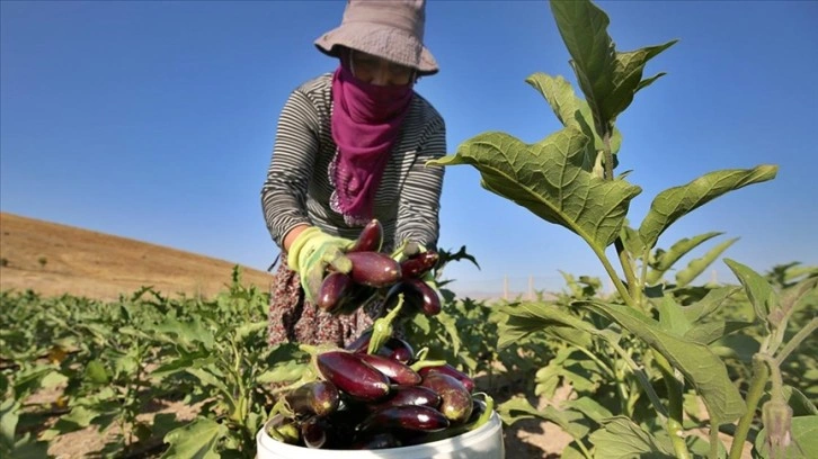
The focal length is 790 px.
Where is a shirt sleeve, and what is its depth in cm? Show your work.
Pixel: (291, 167)
Opposite edges: (277, 244), (303, 92)
Span in the image = sqrt((303 - 277)**2 + (244 - 92)**2) = 154 px
Actual span ~ 39.2 cm
Depth = focal length * actual span / span in the image = 790 * 39.2 / 154 = 201.1 cm
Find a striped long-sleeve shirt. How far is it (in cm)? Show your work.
Pixel: (316, 156)
Opposite edges: (270, 161), (442, 183)
Span in the image = sqrt((442 - 270)**2 + (183 - 161)**2) = 173 px
Actual span ~ 46.4 cm
Depth = focal length * actual span / span in the image = 790 * 46.4 / 173 = 211.9 cm
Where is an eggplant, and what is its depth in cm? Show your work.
Pixel: (405, 420)
Opposite edges: (358, 424), (446, 419)
Span in the image = sqrt((446 - 358)**2 + (424 - 419)**2) = 88 px
Actual span ~ 11.5 cm
Depth = focal length * actual span / span in the image = 790 * 11.5 / 88 = 103.2 cm
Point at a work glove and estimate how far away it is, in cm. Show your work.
Pixel: (317, 259)
Opposite edges: (301, 286), (330, 235)
Span in the image = sqrt((330 - 301)**2 + (286 - 235)**2) = 59 px
Actual span ~ 11.6 cm
Depth = focal length * actual span / span in the image = 790 * 11.6 / 59 = 155.3 cm
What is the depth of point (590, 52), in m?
0.882
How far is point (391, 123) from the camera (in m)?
2.151
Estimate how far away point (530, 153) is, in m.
0.879
